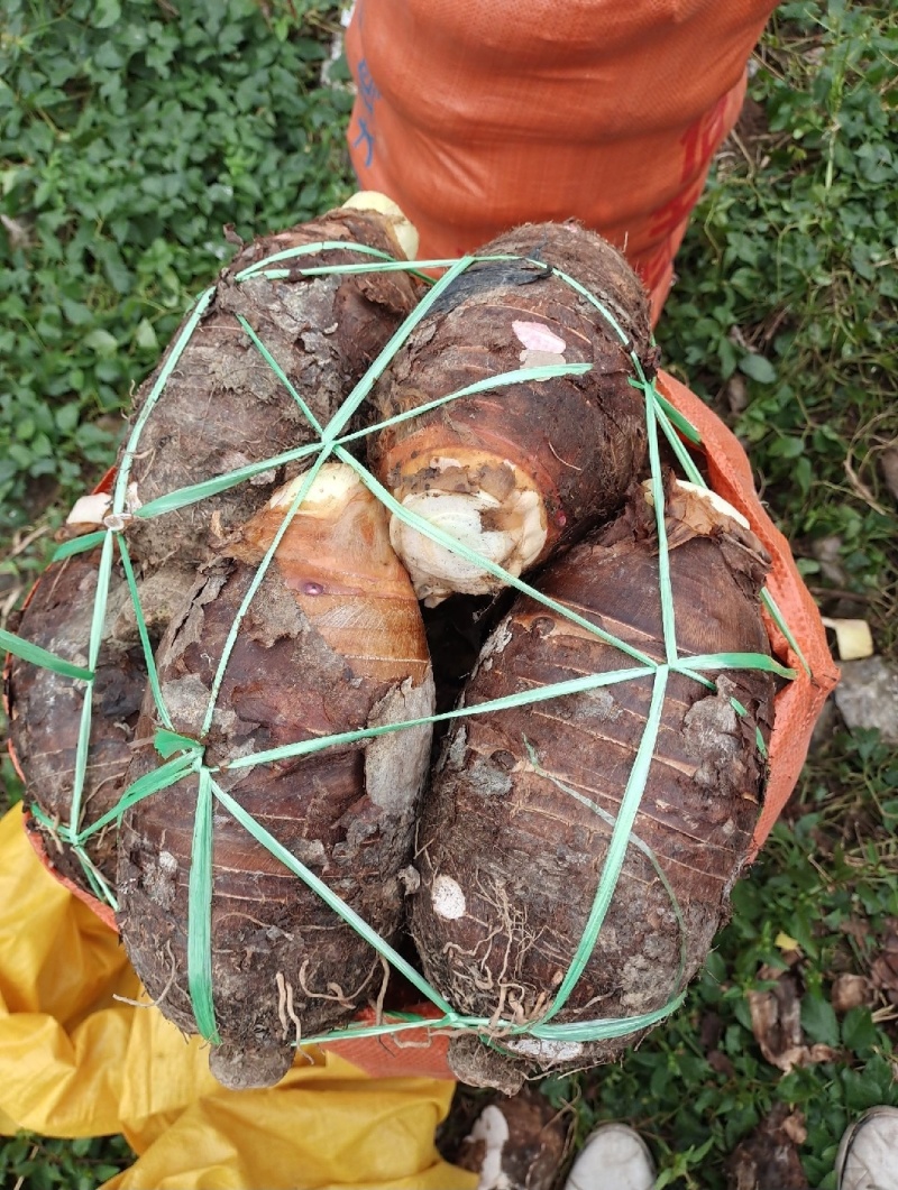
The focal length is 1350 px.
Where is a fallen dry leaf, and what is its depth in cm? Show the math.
Position in the image: (784, 1027)
Edge pixels: (762, 975), (802, 1066)
Span in pixels = sqrt((802 - 762)**2 + (1066 - 975)**2) = 99 px
Actual span ~ 6.3 cm
Depth = focal length * actual span / span in pixels = 1350 * 6.3 / 99 = 85.9 cm
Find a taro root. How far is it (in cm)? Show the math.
Position in the image: (305, 802)
Edge pixels: (234, 1084), (338, 464)
Span in pixels = sqrt((338 - 234)**2 + (1084 - 464)**2) = 629 px
Actual span ~ 27.3 cm
Depth = focal length * actual span / span in pixels = 1350 * 27.3 / 629 = 58.6 cm
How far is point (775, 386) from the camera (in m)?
0.979
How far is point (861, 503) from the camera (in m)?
0.968
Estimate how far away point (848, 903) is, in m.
0.877
